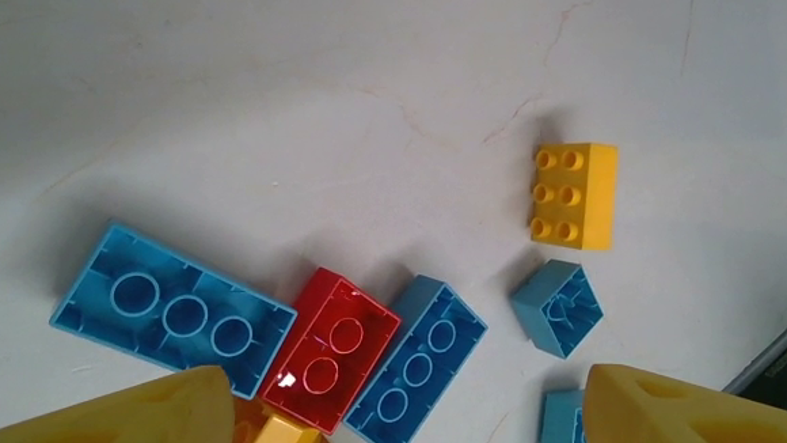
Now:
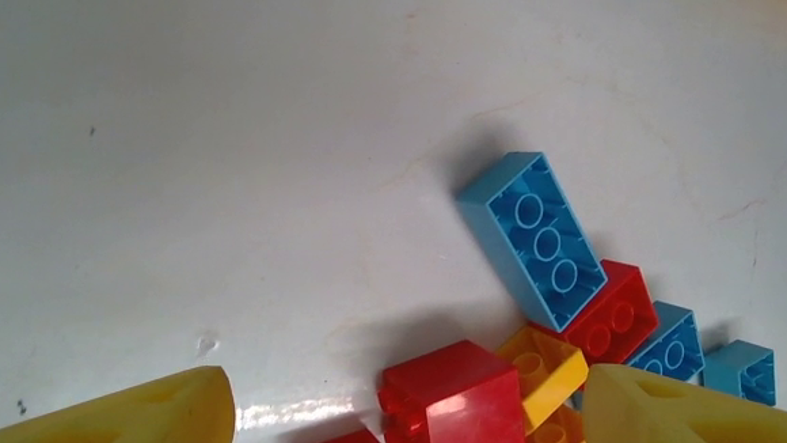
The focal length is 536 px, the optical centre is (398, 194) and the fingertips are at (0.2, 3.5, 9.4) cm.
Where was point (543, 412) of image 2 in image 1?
out of view
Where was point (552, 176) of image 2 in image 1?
[149, 242]
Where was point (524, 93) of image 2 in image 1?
[111, 132]
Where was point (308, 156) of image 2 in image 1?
out of view
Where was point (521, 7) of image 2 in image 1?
[49, 26]
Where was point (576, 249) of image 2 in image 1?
[237, 299]
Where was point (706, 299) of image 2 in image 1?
[494, 237]
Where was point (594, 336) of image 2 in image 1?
[312, 373]
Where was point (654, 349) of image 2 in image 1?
[410, 343]
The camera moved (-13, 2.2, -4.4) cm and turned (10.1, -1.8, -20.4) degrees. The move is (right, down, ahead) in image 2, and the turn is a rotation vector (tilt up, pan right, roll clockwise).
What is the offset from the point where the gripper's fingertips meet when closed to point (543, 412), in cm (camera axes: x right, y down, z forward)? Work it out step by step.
Same point in image 1: out of view, so can't triangulate
Depth ~ 19.3 cm
Right of the camera = (x - centre x) * depth / focal length = (543 - 398) * 19.3 / 536 = 5.2 cm
Down from the camera = (y - centre y) * depth / focal length = (412 - 194) * 19.3 / 536 = 7.8 cm
From the fingertips = (right, down, depth) - fingertips = (5.2, 7.8, 19.3) - (0.2, 3.5, 9.4) = (5.0, 4.3, 9.9) cm
Would closing now pinch that exact spot? no
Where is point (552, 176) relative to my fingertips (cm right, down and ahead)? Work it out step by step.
Same point in image 1: (149, 242)
Lens distortion: small
Without the rotation = (149, 242) rotated by (-10.1, 1.8, 20.4) degrees = (147, 248)
Shift in x = 147 - 552 = -405 px
Pixels from centre = 147 - 398 = -251 px
Depth = (focal length * move right - pixels from centre * move ahead) / shift = (536 * (-13) - (-251) * (-4.4)) / (-405) = (-6968 - 1104.4) / (-405) = -8072.4 / (-405) = 19.9 cm
Right of the camera = (x - centre x) * depth / focal length = (552 - 398) * 19.9 / 536 = 5.7 cm
Down from the camera = (y - centre y) * depth / focal length = (176 - 194) * 19.9 / 536 = -0.7 cm
From the fingertips = (right, down, depth) - fingertips = (5.7, -0.7, 19.9) - (0.2, 3.5, 9.4) = (5.5, -4.2, 10.5) cm
Would closing now pinch that exact spot? no
